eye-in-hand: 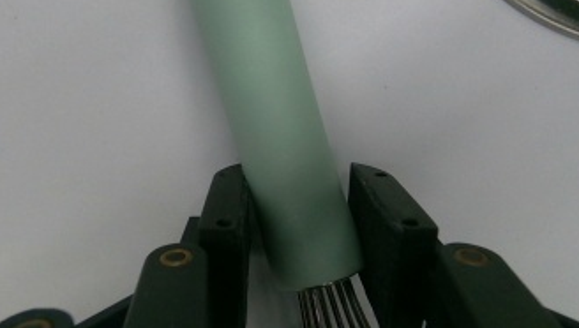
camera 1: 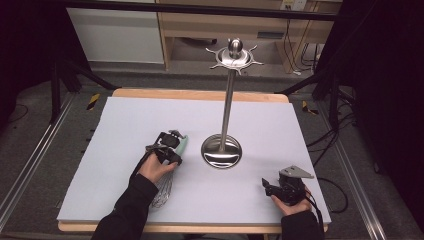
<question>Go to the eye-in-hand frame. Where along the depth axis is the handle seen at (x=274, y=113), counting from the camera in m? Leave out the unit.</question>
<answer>0.080</answer>
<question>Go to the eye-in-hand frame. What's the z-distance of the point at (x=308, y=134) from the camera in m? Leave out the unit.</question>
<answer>0.082</answer>
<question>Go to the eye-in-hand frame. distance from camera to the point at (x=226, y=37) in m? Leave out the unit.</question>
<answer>0.080</answer>
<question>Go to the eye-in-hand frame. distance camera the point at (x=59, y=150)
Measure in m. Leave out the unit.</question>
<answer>0.106</answer>
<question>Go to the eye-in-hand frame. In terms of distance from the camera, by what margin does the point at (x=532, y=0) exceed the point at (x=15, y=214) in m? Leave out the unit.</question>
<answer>0.021</answer>
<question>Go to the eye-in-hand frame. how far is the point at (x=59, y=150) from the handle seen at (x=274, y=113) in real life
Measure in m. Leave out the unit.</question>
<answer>0.069</answer>
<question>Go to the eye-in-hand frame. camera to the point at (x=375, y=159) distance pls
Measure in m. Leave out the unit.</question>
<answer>0.117</answer>
